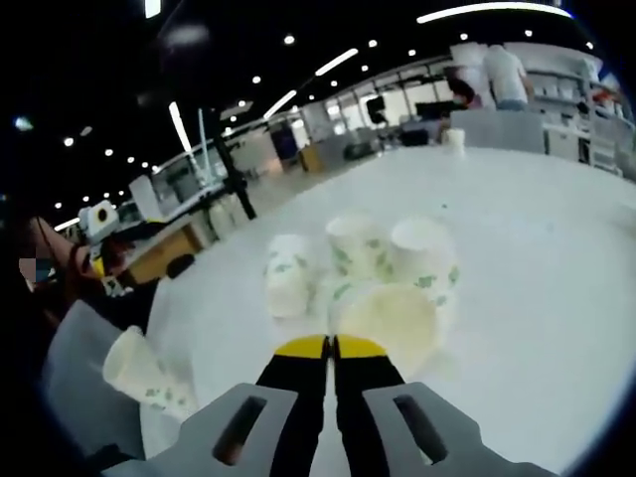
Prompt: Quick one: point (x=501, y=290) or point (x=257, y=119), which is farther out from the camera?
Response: point (x=257, y=119)

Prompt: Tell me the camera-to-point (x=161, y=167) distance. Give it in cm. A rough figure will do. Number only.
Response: 473

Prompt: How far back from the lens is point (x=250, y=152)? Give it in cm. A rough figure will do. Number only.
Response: 561

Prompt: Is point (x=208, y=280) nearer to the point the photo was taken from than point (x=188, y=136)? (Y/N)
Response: Y

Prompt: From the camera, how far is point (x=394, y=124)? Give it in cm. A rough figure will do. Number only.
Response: 516

